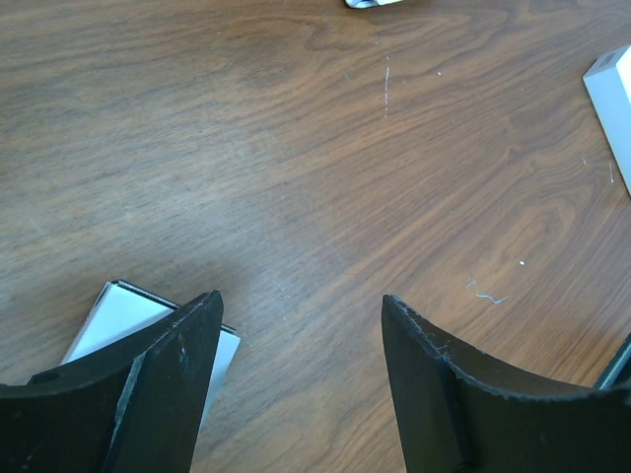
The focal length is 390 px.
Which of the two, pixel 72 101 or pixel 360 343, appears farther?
pixel 360 343

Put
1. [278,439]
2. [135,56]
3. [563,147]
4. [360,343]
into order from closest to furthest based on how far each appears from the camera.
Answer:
[135,56] → [278,439] → [360,343] → [563,147]

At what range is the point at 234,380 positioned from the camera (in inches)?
7.74

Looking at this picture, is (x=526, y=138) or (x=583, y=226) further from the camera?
(x=583, y=226)

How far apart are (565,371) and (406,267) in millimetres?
225

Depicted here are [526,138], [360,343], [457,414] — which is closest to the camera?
[457,414]

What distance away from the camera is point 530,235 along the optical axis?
0.344m

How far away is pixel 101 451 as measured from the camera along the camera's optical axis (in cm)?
6.6

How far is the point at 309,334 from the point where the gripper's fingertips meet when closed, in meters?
0.078

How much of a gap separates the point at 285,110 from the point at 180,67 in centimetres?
6.0

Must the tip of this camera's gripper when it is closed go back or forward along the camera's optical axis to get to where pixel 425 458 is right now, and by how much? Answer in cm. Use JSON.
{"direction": "back", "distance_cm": 5.8}

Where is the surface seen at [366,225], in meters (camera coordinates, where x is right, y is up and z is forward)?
(0.028, 0.009, 0.248)

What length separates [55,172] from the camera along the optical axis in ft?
0.534

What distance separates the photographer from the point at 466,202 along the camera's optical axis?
301mm

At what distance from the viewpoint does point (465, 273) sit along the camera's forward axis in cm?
29.5

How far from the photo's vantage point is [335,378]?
228 millimetres

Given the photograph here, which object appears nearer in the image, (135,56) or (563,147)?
(135,56)

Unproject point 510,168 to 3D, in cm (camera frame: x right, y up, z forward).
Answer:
(16.5, 6.2, 33.4)

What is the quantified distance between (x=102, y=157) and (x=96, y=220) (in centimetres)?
2.9

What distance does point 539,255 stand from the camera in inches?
13.77

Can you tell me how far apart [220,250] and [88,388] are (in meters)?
0.136

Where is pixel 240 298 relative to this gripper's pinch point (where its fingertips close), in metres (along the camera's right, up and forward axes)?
(-0.035, -0.006, 0.053)

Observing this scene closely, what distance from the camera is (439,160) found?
0.288 m

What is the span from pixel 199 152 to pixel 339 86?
103mm

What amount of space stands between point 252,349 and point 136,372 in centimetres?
12.7

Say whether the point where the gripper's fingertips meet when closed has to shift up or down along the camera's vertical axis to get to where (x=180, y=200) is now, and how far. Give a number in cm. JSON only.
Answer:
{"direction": "up", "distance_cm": 4.4}

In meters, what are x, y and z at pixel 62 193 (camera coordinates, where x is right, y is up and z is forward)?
(-0.112, 0.020, 0.164)
